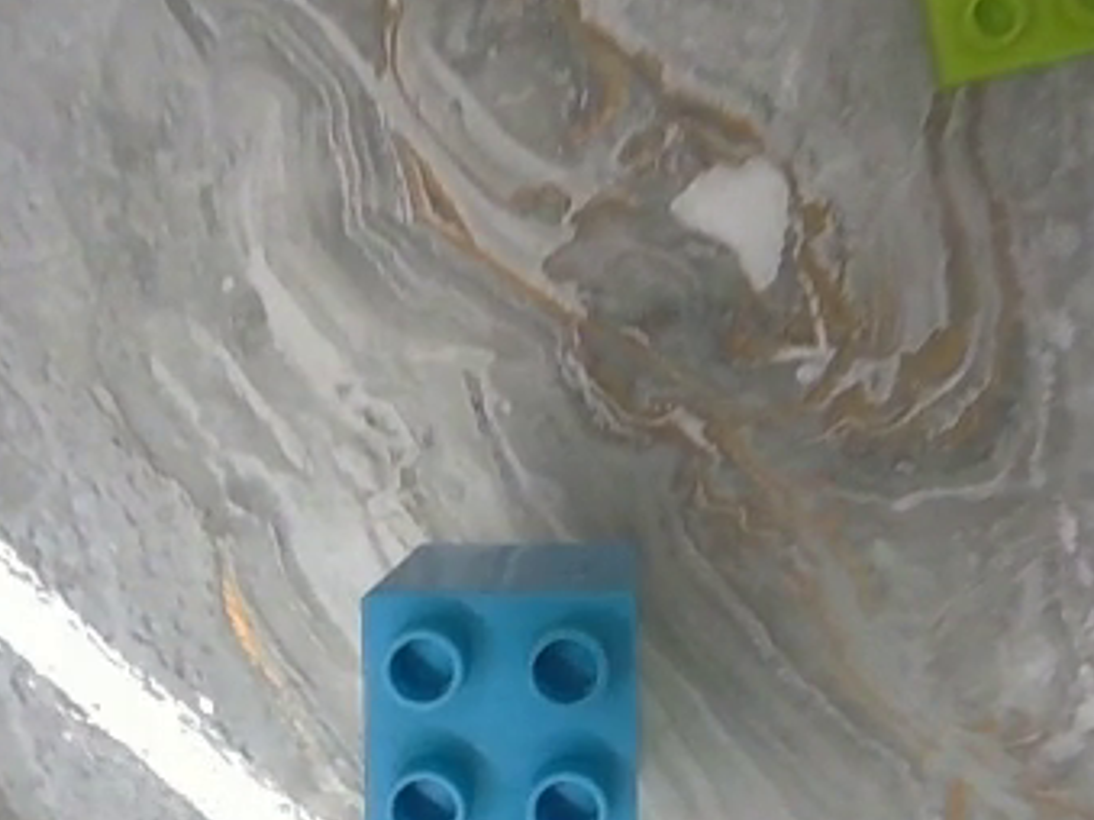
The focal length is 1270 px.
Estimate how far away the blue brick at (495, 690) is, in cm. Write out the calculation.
Actual size: about 3.1 cm
Opposite edges: (363, 690), (637, 690)
Apparent size = 637 - 363 = 274 px
Distance = focal length * actual size / apparent size = 1270 * 3.1 / 274 = 14.4 cm
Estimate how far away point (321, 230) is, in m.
0.22
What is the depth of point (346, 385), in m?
0.22
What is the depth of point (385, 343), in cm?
22.0
